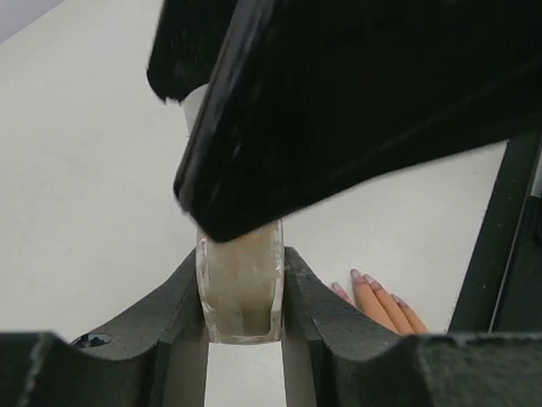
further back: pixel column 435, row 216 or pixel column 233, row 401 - pixel column 435, row 216
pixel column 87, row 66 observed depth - 608 millimetres
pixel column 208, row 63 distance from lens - 110 millimetres
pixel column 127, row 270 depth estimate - 434 millimetres
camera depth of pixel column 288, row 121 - 59 millimetres
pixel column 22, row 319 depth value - 400 millimetres
